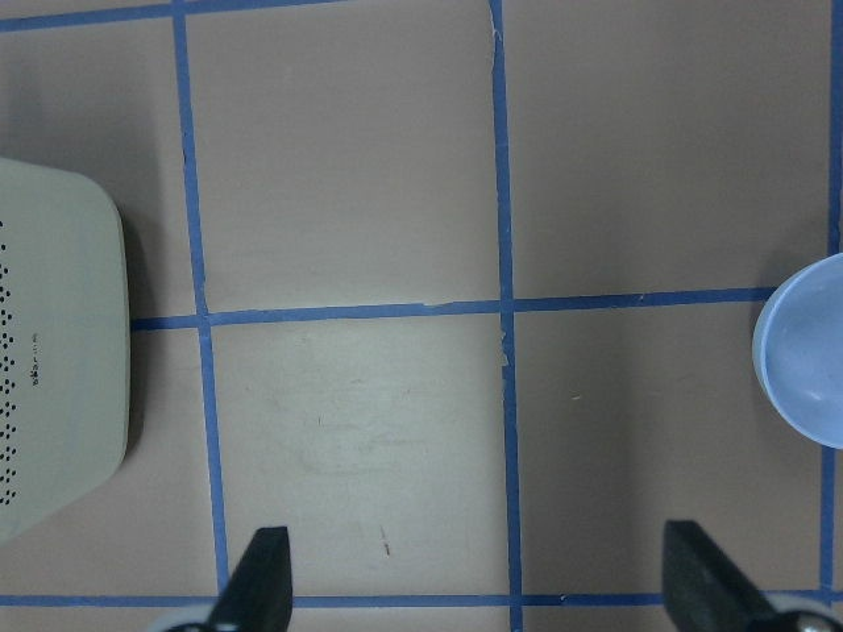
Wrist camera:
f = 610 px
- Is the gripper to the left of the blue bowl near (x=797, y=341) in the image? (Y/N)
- Y.
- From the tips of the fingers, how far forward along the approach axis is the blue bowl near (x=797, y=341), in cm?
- Approx. 29.2 cm.
